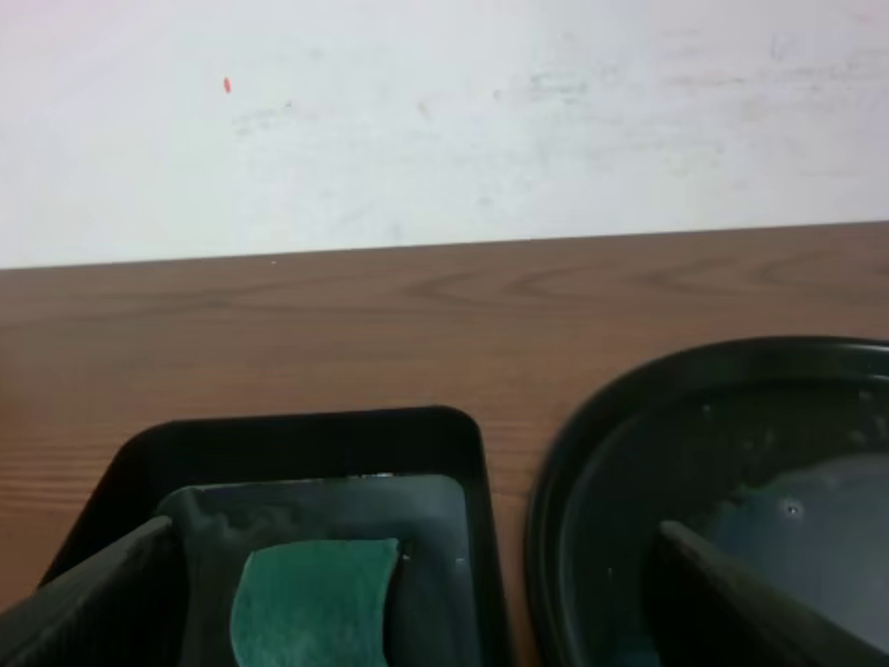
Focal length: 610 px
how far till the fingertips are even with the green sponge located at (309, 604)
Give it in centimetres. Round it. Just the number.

10

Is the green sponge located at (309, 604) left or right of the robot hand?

left

